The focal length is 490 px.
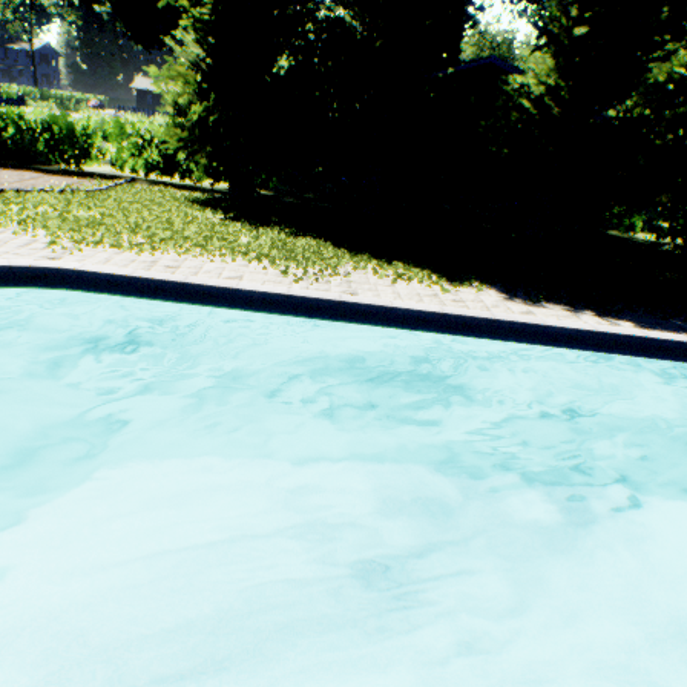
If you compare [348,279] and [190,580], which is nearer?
[190,580]

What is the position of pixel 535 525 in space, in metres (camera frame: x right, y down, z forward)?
(2.83, 2.73, 7.56)

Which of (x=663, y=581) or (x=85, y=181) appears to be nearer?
(x=663, y=581)

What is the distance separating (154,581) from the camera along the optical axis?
578 centimetres

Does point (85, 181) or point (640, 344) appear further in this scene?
point (85, 181)

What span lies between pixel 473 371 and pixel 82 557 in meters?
6.54

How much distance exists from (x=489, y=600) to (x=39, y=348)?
777 cm

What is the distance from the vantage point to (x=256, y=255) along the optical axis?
31.8ft

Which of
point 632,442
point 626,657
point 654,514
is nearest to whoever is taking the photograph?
point 626,657

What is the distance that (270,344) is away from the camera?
26.8 feet

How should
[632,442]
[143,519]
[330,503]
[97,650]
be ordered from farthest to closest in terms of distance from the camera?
[632,442] > [330,503] > [143,519] > [97,650]

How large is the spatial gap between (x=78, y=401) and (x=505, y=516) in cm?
740

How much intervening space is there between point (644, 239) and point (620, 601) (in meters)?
16.6

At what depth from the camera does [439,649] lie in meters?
5.52

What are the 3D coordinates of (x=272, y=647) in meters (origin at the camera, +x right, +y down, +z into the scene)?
(-0.80, 3.35, 5.24)

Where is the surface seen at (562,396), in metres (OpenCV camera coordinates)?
(3.73, 0.94, 8.87)

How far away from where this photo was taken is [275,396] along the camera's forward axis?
8568 mm

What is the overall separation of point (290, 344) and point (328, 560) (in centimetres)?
342

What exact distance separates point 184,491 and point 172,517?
0.56 metres

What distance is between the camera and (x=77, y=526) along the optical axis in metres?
6.39

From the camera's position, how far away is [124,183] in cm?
1547

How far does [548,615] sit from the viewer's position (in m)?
6.13

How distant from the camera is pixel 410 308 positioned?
7.99 m
